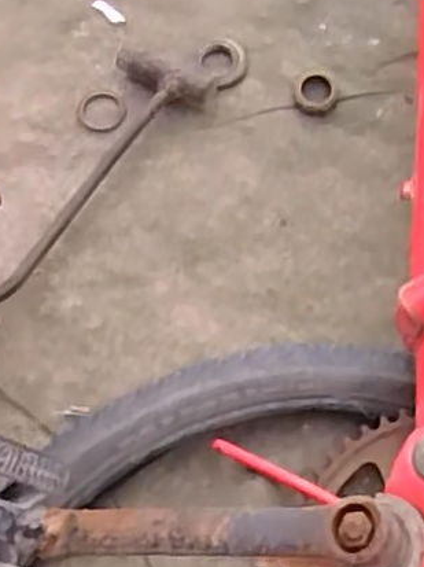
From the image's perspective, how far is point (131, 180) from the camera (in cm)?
62.4

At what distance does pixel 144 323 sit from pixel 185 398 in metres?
0.08

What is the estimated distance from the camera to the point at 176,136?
0.63 metres

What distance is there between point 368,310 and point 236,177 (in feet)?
0.44

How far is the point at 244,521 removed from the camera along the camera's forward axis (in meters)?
0.43

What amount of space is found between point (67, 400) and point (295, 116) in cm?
25.3

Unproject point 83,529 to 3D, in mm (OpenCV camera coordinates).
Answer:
(-63, 121, 465)

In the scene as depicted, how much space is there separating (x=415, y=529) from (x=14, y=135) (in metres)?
0.39

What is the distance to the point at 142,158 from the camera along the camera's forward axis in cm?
62.8

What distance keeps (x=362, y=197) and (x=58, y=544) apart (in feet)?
0.97

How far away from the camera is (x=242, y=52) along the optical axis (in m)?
0.65

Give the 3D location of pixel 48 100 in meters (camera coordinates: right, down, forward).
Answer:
(-0.119, -0.134, 0.653)

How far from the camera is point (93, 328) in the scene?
593mm

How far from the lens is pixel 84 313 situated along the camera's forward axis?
59.6 cm

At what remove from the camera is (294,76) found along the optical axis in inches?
25.32

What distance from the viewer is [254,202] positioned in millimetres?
619

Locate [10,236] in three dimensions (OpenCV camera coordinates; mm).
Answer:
(-136, -33, 617)
